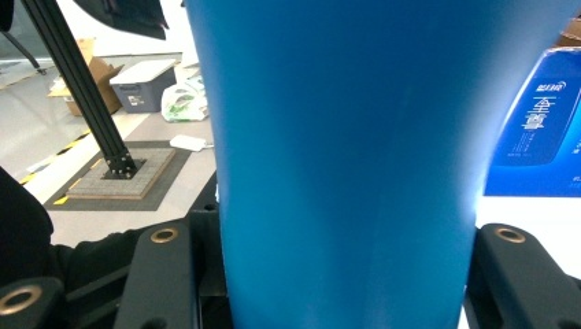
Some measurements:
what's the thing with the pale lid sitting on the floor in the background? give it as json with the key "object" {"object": "storage bin"}
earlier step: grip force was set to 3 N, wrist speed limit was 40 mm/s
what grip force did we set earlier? the grip force was set to 3 N.
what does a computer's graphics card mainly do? renders images for the display
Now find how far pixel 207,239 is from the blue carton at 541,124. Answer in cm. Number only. 33.4
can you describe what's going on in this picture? a smooth blue object fills the middle of the view, between the dark jaws of a gripper. a blue box with white writing is off to the right. behind on the left there's a black post standing on a mat, with a storage bin, a plastic bag and some cardboard on the floor.
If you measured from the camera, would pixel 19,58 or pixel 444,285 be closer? pixel 444,285
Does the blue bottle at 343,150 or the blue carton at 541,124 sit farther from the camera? blue carton
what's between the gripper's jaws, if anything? a smooth blue object
